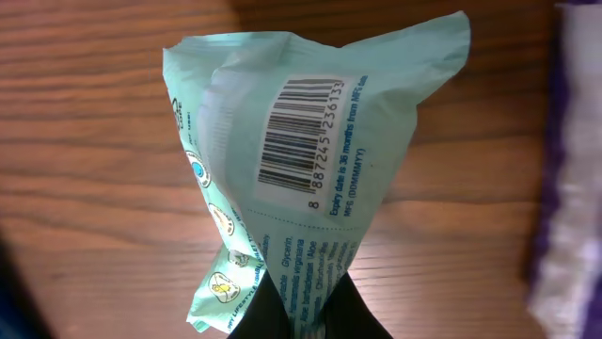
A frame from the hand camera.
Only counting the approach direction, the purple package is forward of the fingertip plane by 3.7 cm.
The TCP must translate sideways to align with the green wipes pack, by 1.0 cm left.
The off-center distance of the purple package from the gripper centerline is 13.1 cm right.
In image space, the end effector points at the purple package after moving down.
